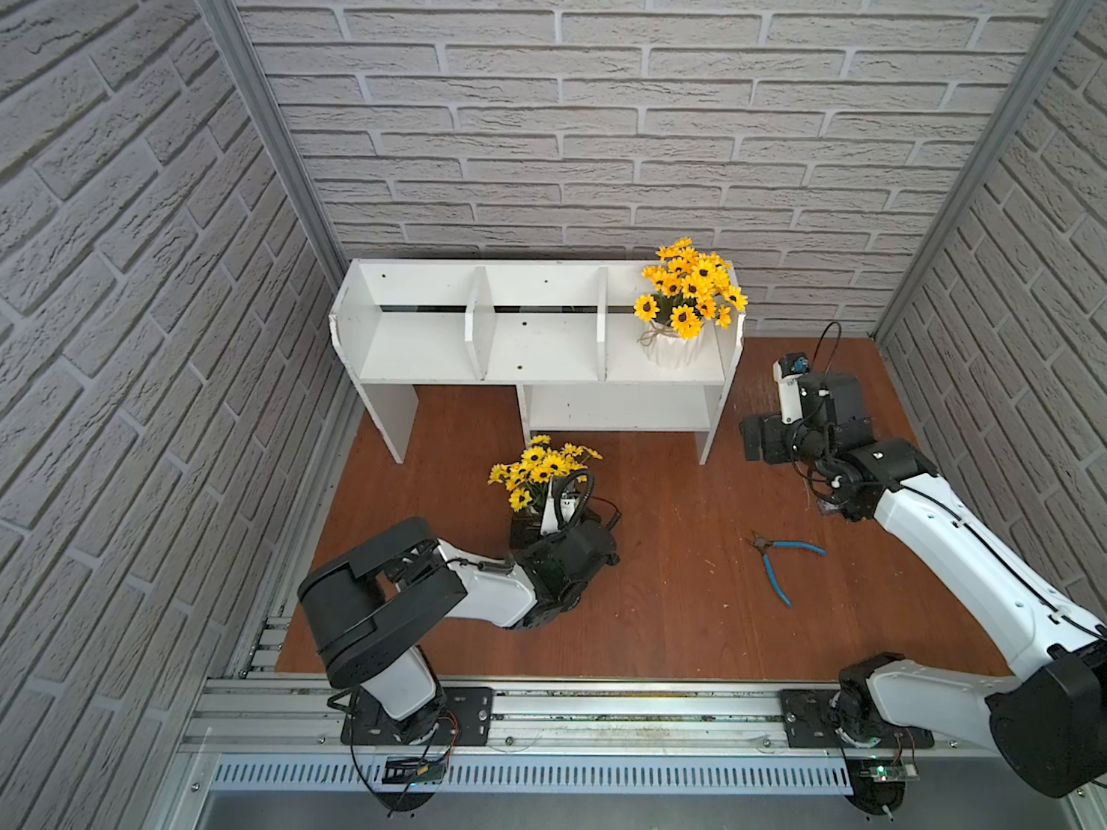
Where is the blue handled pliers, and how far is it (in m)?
(764, 546), 0.917 m
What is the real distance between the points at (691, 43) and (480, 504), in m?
0.825
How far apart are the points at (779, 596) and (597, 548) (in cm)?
36.0
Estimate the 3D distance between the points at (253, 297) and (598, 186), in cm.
61.8
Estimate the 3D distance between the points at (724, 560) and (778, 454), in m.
0.264
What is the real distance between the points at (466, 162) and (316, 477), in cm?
66.3
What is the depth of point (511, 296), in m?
0.862
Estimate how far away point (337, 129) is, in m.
0.929
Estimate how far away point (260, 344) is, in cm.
88.6
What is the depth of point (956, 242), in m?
1.022
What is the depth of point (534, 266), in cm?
83.0
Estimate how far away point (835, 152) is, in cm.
95.3
